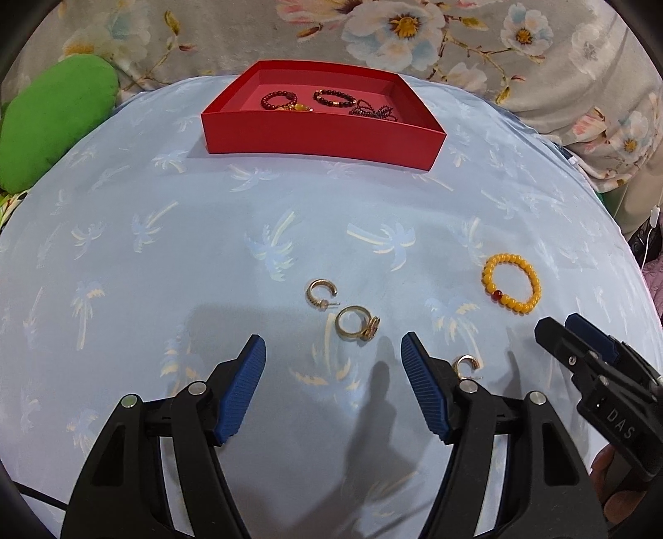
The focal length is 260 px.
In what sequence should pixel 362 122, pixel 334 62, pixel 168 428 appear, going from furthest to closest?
pixel 334 62, pixel 362 122, pixel 168 428

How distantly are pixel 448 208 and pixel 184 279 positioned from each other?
0.223 meters

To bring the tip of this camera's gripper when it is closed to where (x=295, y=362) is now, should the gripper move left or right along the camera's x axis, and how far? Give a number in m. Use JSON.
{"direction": "left", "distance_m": 0.019}

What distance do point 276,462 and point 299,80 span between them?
1.608ft

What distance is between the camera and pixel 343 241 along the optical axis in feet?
0.581

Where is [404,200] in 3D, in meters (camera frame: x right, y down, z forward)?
(0.064, -0.060, 0.211)

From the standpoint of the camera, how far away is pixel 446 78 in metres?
0.456

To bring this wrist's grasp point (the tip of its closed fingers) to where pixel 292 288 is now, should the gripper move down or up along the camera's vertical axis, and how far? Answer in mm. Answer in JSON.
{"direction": "up", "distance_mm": 23}

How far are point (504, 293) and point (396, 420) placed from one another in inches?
5.12

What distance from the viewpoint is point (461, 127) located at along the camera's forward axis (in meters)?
0.350

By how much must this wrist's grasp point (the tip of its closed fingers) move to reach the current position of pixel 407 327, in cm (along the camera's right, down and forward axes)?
(4.6, 0.1, 1.6)

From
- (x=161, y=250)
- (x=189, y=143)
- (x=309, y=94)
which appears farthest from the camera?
(x=309, y=94)

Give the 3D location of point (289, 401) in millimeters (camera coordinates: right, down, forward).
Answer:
(-22, 68, 117)

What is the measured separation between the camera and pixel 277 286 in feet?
0.500

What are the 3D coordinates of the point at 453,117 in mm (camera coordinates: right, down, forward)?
(223, -277, 367)

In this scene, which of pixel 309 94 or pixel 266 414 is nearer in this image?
pixel 266 414

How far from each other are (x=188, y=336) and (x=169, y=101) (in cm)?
41.1

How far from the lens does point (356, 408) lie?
119 millimetres

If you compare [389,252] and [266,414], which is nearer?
[266,414]

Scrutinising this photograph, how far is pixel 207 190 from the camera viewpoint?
190 millimetres

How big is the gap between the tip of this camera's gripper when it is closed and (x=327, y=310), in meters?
0.021

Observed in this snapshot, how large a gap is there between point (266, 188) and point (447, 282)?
15.7 centimetres

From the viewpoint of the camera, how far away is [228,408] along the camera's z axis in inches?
2.70

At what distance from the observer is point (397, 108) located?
1.107 feet

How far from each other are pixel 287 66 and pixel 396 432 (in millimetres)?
490

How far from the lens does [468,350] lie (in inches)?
5.55
